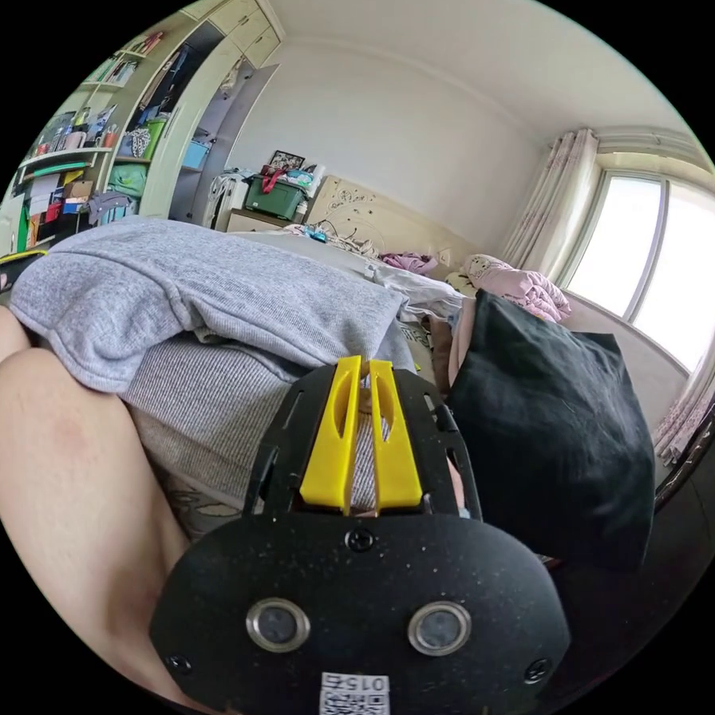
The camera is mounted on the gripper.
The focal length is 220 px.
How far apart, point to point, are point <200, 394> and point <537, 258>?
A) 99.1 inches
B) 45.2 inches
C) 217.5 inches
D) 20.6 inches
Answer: A) 99.1 inches
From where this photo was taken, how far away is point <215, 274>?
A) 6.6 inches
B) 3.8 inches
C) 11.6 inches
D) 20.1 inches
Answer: A) 6.6 inches
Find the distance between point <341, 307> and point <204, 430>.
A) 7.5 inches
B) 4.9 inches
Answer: A) 7.5 inches
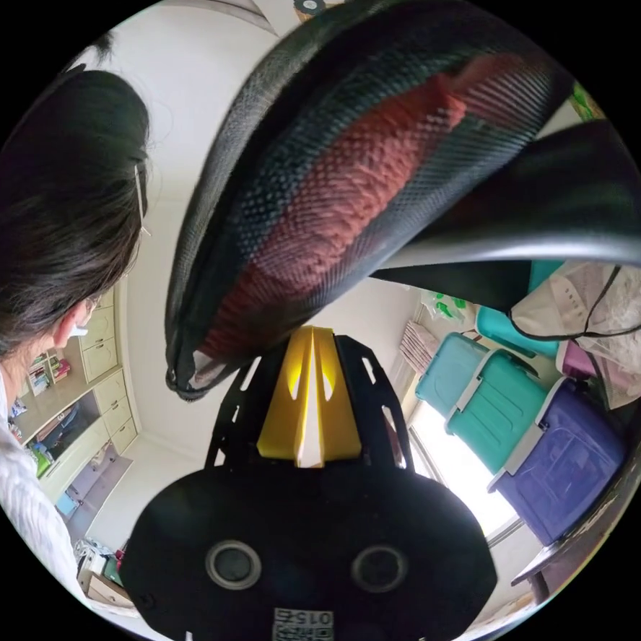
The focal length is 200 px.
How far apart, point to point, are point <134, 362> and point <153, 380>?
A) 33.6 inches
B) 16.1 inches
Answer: B) 16.1 inches
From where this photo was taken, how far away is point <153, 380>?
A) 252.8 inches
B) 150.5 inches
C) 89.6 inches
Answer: C) 89.6 inches
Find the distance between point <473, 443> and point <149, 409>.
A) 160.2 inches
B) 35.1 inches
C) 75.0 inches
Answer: A) 160.2 inches
